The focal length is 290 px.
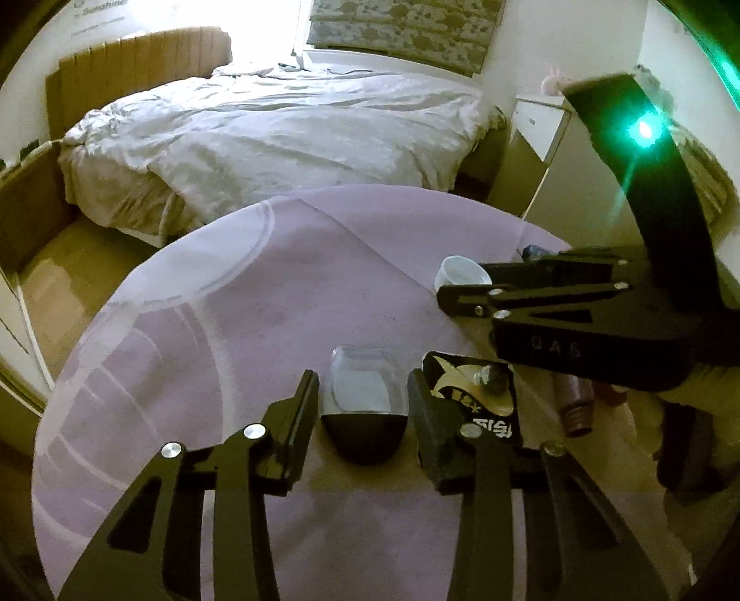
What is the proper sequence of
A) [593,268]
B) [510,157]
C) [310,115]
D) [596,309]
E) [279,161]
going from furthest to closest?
1. [510,157]
2. [310,115]
3. [279,161]
4. [593,268]
5. [596,309]

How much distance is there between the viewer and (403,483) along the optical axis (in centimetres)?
10.3

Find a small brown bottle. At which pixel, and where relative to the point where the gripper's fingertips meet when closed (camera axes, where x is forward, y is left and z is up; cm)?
[576,407], offset (-0.2, -12.7, -2.4)

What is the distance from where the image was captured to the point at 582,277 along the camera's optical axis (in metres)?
0.126

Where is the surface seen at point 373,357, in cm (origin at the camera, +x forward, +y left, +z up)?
(13.3, -0.4, -2.3)

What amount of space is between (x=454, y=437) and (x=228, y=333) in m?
0.112

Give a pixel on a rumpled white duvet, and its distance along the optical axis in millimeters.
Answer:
[278,125], 504 millimeters

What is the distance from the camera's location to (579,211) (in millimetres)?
539

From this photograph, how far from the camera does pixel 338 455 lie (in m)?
0.107

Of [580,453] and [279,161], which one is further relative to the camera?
[279,161]

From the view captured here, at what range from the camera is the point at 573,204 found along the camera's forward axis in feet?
1.758

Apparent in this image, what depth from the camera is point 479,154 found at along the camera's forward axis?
1.431 m

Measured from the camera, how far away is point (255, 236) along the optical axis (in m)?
0.172

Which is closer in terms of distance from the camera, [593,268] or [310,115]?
[593,268]

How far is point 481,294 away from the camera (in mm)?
139

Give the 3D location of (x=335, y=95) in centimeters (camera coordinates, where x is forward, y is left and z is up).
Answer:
(115.0, 14.8, 108.5)

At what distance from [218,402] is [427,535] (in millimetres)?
106

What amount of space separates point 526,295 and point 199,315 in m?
0.156

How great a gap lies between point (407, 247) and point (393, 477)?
149mm
